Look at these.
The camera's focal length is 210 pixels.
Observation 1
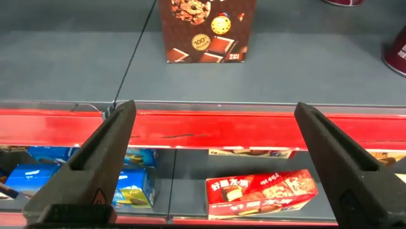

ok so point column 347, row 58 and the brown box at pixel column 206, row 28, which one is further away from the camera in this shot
Point column 347, row 58.

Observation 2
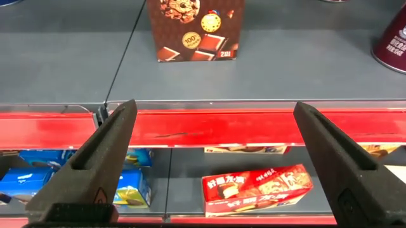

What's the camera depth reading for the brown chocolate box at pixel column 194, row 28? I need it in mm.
205mm.

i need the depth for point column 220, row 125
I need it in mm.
204mm.

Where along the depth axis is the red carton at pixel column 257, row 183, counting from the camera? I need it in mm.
437mm.

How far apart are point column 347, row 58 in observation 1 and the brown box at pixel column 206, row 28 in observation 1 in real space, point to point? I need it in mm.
167mm.

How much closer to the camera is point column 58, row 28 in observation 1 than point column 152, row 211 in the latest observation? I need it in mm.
190mm.

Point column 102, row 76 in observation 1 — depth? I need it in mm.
228mm.

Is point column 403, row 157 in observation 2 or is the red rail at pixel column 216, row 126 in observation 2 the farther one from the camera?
Point column 403, row 157 in observation 2.

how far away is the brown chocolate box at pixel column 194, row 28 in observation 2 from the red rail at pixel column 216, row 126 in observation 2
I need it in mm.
100mm.

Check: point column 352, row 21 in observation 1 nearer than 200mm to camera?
No.

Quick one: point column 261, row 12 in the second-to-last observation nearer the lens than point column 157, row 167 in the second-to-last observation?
Yes.

